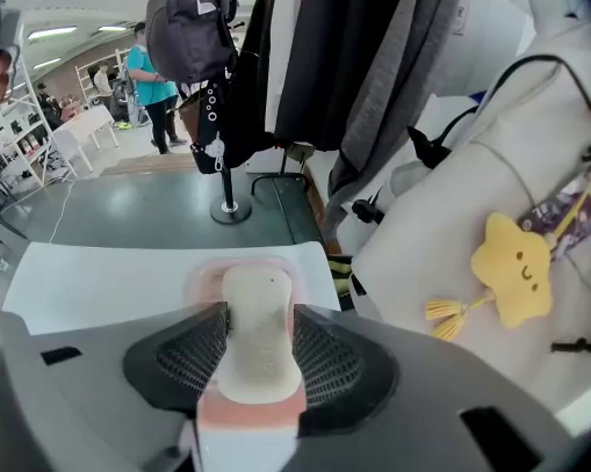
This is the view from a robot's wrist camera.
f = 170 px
pixel [142, 256] depth estimate ... 5 inches.
depth reading for the coat rack seen at [230, 208] ... 47 inches.
sensor-to-pink soap dish distance ... 5 inches.
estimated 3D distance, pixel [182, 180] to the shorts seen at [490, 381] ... Not in view.
